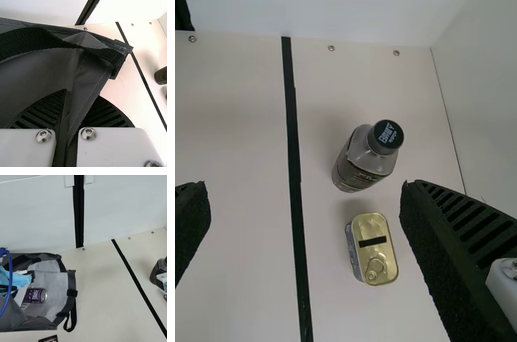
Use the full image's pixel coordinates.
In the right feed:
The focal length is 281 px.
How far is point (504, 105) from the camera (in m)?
0.430
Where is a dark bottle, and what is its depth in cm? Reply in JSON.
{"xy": [360, 167], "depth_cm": 35.6}
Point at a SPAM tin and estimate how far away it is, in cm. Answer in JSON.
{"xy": [374, 249], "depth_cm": 40.0}
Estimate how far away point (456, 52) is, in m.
0.529
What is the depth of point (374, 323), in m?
0.411
